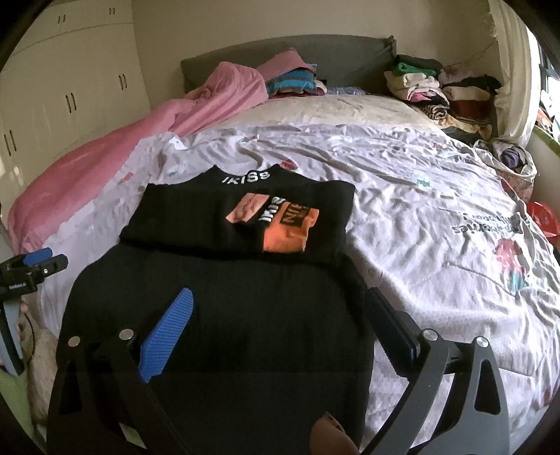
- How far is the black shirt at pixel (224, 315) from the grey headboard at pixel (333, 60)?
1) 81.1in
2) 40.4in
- 1
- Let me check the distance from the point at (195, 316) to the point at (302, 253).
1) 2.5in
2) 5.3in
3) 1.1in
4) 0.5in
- 2
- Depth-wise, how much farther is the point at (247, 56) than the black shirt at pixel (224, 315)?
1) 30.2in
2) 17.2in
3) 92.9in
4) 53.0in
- 4
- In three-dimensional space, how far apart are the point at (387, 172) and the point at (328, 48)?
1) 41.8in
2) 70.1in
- 2
